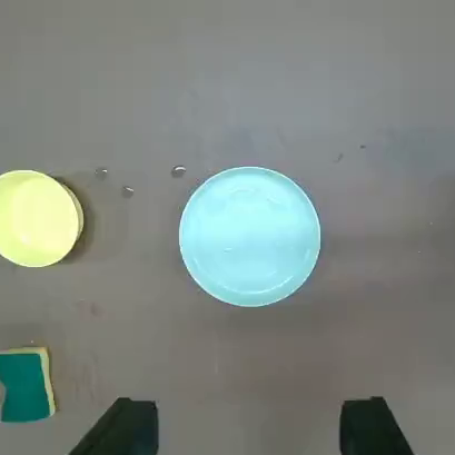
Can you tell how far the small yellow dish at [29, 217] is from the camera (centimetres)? 55.6 centimetres
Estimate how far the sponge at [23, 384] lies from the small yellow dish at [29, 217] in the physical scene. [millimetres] 235 millimetres
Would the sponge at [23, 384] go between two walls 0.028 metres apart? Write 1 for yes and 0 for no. 0
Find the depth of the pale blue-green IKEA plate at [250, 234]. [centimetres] 57.5 centimetres
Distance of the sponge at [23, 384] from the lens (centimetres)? 59.8 centimetres
